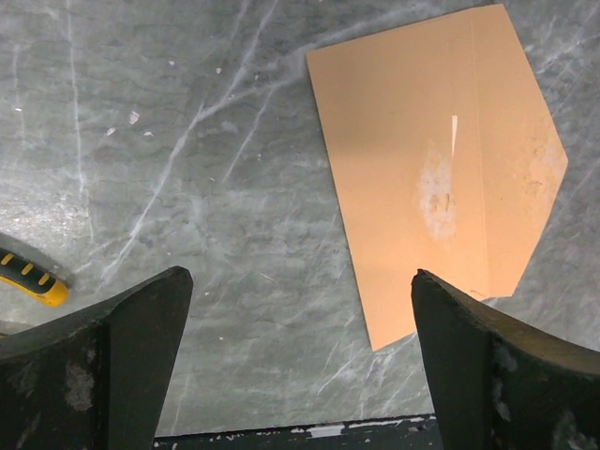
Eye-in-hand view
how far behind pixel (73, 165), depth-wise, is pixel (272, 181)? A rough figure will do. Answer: about 4 cm
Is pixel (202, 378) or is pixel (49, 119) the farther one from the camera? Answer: pixel (202, 378)
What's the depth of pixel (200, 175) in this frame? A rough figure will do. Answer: about 23 cm
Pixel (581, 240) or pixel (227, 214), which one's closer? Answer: pixel (227, 214)
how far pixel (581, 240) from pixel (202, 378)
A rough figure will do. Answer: about 35 cm
